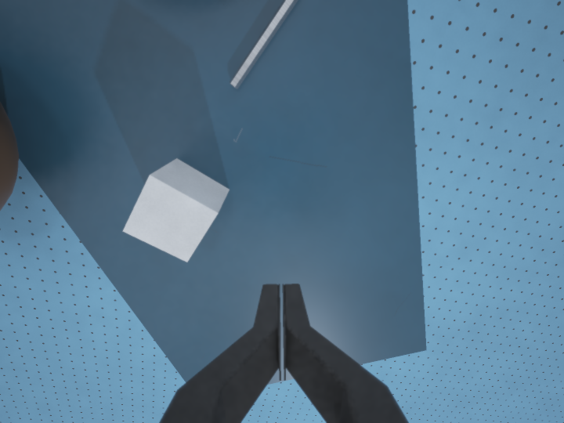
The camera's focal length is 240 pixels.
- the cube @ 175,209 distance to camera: 118 mm
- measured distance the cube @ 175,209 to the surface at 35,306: 166 mm
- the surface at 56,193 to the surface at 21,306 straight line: 107 mm
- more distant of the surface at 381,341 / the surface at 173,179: The surface at 381,341
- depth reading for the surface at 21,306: 183 mm
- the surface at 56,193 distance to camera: 148 mm
